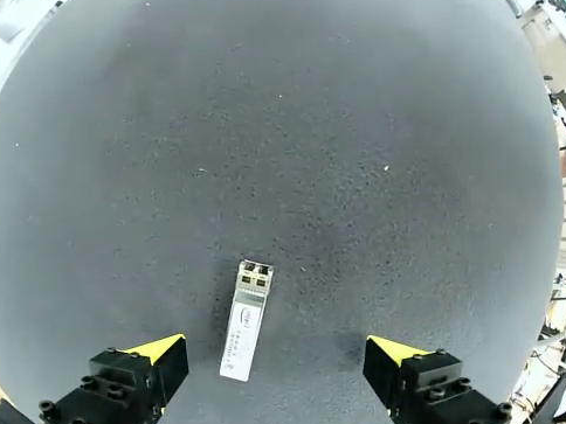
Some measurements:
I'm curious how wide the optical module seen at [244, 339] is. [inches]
0.5
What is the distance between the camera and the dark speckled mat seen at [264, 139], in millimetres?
108
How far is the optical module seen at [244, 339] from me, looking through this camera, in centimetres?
10.4
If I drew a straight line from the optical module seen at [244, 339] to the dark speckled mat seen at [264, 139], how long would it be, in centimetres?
9.3
